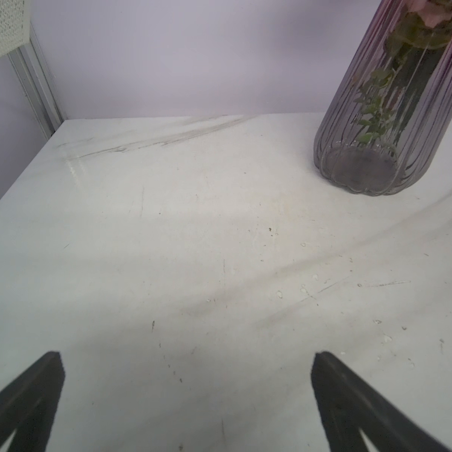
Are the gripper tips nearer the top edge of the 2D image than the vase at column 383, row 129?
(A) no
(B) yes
(A) no
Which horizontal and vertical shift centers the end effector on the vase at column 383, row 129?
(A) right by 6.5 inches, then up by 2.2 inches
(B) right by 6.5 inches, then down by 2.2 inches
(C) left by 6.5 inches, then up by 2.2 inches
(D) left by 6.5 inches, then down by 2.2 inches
(A) right by 6.5 inches, then up by 2.2 inches
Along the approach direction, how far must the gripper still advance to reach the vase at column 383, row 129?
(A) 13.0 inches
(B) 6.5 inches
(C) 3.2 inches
(B) 6.5 inches
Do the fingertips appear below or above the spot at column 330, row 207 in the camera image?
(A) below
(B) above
(A) below
